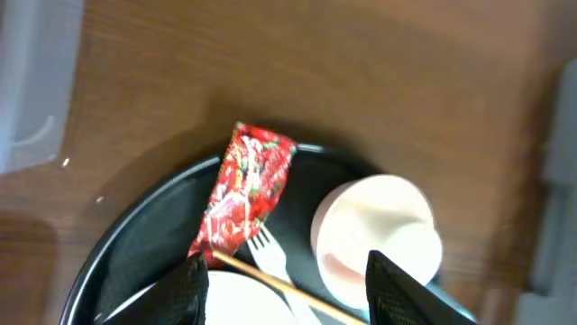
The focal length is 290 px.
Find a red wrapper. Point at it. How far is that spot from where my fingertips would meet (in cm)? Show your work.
Where the fingertips would meet: pixel (287, 267), depth ~ 9.5 cm
Red wrapper: pixel (248, 193), depth ~ 25.2 cm
Ahead = object depth - fingertip depth = 25.2 - 9.5 = 15.7 cm
Right of the fingertips ~ -3.5 cm
Down from the fingertips ~ -0.8 cm
Distance = sqrt(ahead**2 + right**2 + down**2) = sqrt(15.7**2 + (-3.5)**2 + (-0.8)**2) = 16.1 cm
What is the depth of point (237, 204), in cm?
25.2
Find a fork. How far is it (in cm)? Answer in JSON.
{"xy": [271, 253], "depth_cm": 27.4}
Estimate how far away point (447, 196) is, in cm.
35.1
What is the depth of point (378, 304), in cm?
8.4
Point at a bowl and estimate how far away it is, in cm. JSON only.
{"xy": [374, 238], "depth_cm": 24.7}
